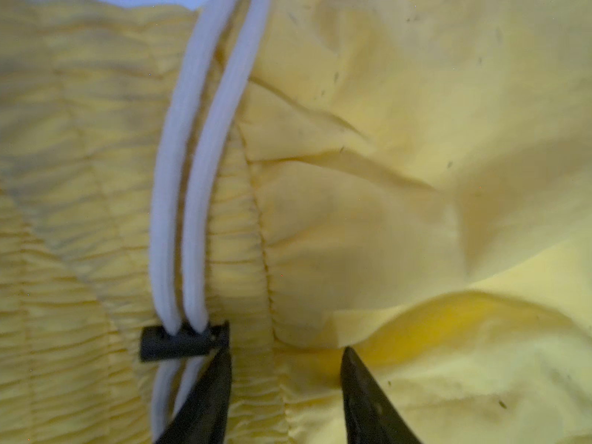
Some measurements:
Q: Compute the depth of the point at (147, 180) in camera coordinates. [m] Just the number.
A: 0.072
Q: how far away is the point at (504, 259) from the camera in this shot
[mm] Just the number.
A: 100
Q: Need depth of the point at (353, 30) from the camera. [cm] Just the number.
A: 8.4
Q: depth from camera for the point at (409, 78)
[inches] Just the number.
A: 3.5
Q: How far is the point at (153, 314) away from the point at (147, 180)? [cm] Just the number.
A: 4.0
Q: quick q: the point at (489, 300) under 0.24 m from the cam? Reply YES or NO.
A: YES
